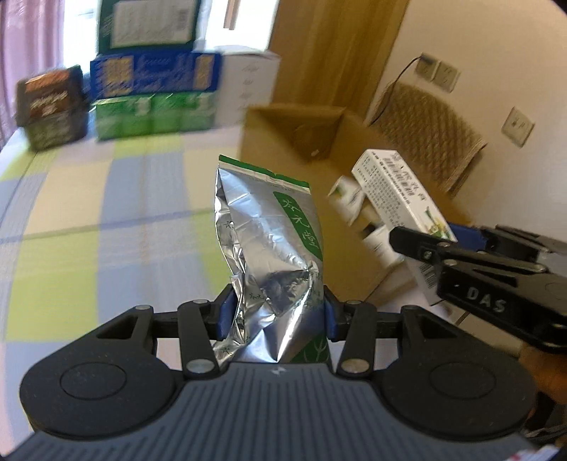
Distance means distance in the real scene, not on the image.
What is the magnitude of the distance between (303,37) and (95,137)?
637mm

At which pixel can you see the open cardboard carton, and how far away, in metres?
[301,127], 0.467 metres

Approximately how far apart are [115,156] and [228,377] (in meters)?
0.518

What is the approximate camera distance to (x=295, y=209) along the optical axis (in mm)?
157

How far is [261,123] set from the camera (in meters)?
0.358

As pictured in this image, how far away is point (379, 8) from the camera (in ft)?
2.076

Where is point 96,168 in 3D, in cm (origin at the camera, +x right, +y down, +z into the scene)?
(-34.2, -10.8, 40.2)

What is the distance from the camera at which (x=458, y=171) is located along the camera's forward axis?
2.077ft

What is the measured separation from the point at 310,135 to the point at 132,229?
361 mm

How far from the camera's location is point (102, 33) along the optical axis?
11.84 inches

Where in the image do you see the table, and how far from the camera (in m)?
(106, 213), 0.342 m

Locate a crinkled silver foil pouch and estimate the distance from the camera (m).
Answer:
(273, 234), 0.139 m

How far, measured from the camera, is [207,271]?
323mm

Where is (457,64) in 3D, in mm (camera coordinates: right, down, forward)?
(574, -522, 585)

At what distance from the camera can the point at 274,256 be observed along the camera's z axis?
13.2 cm

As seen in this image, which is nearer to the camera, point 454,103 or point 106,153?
point 106,153

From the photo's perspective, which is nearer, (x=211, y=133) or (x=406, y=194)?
(x=406, y=194)

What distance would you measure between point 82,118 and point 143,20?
246 millimetres

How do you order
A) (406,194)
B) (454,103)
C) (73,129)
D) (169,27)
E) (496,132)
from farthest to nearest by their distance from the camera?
(454,103), (496,132), (73,129), (169,27), (406,194)

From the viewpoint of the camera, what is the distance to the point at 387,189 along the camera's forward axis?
0.601 feet
